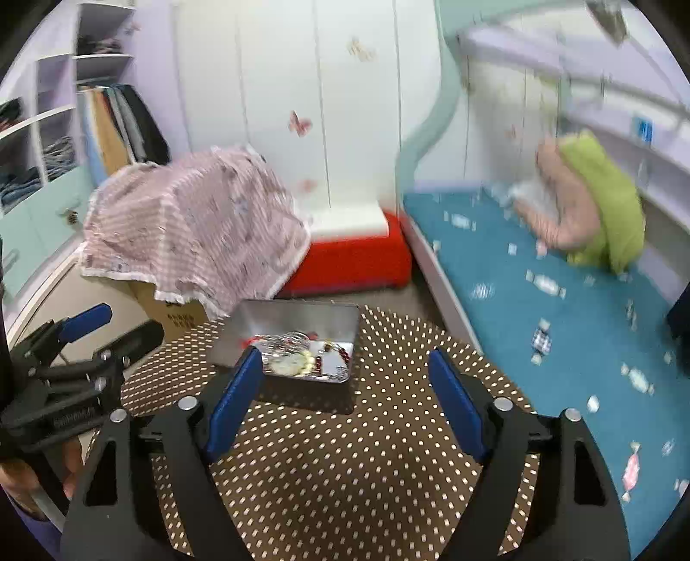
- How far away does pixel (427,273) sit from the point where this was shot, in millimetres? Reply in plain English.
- Roughly 1066 millimeters from the viewpoint.
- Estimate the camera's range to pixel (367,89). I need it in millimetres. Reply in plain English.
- Its depth is about 1072 millimeters.
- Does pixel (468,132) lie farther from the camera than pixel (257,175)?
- yep
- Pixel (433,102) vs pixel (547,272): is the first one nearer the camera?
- nope
